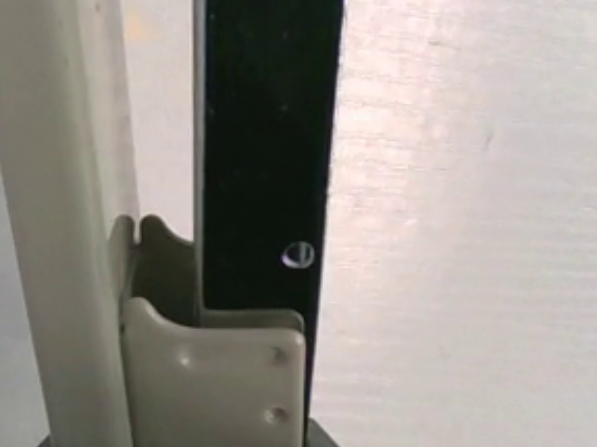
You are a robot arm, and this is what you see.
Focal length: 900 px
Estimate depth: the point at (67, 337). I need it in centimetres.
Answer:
about 9.3 centimeters
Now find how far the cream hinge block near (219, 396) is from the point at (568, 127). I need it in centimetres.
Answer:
about 10.8 centimeters
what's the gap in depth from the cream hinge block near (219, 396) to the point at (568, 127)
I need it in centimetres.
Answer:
about 8.0 centimeters
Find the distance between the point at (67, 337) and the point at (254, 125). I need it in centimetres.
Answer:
about 2.9 centimeters
